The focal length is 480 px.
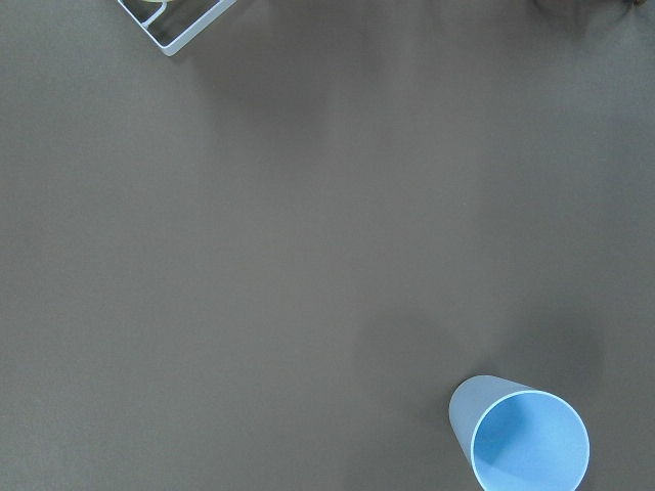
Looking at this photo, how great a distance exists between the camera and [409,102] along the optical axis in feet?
1.268

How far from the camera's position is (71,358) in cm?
36.6

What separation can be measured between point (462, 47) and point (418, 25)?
0.040m

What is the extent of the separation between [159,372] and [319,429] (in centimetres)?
13.3

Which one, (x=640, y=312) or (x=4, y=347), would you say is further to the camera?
(x=640, y=312)

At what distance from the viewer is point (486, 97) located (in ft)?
1.279

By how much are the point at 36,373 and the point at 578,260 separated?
43.8 centimetres

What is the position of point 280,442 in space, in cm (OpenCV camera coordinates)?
(-3.7, 15.2, 37.2)

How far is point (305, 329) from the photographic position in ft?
1.234

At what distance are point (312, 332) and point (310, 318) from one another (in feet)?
0.037

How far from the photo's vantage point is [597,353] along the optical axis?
0.388 metres

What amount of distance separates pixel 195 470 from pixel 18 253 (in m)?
0.216

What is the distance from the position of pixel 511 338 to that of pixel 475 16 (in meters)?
0.265

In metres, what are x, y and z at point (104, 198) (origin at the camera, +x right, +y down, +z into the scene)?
(-0.174, -0.039, 0.371)

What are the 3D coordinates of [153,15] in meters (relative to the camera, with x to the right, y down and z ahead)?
(-0.135, -0.179, 0.365)

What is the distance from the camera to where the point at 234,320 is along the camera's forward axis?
37.4 centimetres

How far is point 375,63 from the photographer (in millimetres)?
386

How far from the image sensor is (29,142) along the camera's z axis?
1.211ft

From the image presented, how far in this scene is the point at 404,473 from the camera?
377 millimetres
